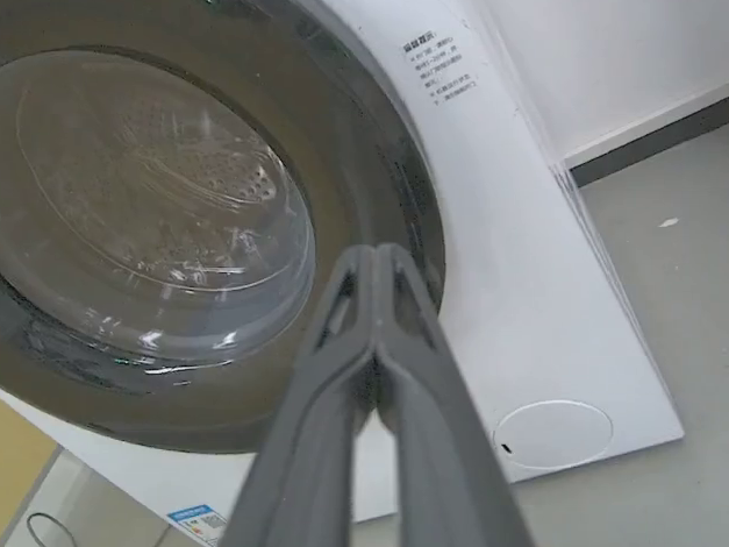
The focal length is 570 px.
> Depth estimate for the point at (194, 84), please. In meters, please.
Roughly 0.359 m from the viewpoint.
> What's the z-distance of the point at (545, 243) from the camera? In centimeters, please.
Around 43.1 cm.
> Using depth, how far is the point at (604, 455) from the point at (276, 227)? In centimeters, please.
~40.4 cm
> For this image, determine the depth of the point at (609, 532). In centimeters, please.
57.2 cm, roughly.
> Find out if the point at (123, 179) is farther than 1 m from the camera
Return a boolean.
False
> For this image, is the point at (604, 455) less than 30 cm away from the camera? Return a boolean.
False
